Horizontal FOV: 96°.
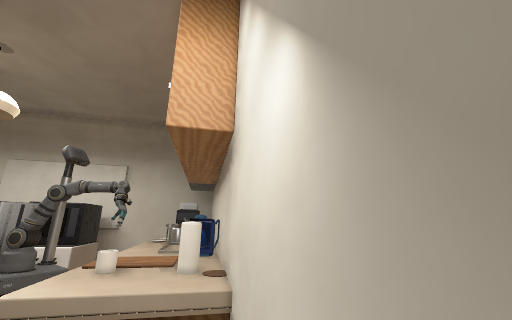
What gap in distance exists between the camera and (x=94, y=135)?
12.075ft

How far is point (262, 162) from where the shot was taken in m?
0.542

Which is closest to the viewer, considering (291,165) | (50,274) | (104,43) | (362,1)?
(362,1)

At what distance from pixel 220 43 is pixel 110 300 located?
128.5cm

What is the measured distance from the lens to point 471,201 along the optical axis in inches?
4.39

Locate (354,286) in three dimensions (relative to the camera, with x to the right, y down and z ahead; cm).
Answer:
(8.1, 10.3, 19.1)

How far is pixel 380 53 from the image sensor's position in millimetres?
181

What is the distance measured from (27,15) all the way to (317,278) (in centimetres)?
277.5

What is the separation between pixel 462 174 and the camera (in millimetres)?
116

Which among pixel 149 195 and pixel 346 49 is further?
pixel 149 195

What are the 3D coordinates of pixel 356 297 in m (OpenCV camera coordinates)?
(0.081, 0.110, 0.187)

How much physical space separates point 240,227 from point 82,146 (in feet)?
12.725

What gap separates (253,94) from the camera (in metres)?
0.729

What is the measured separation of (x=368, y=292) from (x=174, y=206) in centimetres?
381.3

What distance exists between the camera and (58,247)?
2491 mm

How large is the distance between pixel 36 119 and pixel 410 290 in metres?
4.903

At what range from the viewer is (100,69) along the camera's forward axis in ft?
8.202

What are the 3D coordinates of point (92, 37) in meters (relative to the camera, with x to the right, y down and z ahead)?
(-1.445, -1.083, 2.060)

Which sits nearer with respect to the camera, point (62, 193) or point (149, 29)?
point (62, 193)

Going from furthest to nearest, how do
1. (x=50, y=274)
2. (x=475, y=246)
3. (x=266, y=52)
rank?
(x=50, y=274) > (x=266, y=52) > (x=475, y=246)

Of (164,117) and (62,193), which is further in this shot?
(164,117)

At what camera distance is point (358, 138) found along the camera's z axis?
200mm

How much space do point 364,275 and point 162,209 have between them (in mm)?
3836
